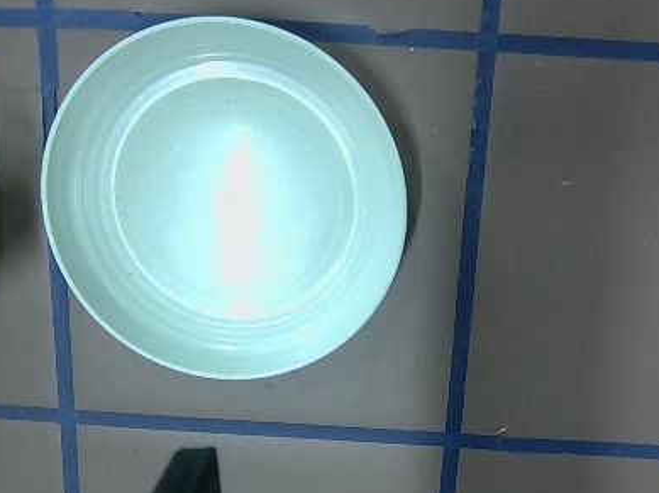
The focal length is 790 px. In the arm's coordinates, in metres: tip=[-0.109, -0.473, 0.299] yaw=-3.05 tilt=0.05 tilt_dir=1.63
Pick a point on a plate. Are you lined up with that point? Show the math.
Plate: pixel (222, 180)
Spot straight below the gripper: (432, 206)
Gap right in the picture ≈ -0.118 m
Gap up in the picture ≈ 0.018 m
Picture right, in the arm's axes = (cos(yaw), sin(yaw)) = (cos(-3.05), sin(-3.05)) = (-0.996, -0.091)
Picture up, in the arm's axes = (-sin(yaw), cos(yaw)) = (0.091, -0.996)
Move = gap right × picture right + gap up × picture up = -0.118 × (-0.996, -0.091) + 0.018 × (0.091, -0.996) = (0.119, -0.007) m
Target = tip + move = (-0.109, -0.473) + (0.119, -0.007) = (0.010, -0.480) m
Distance to move = √(0.119² + (-0.007)²) = 0.119 m
Lined up (within 0.02 m)? 0.119 ≥ 0.02, so no
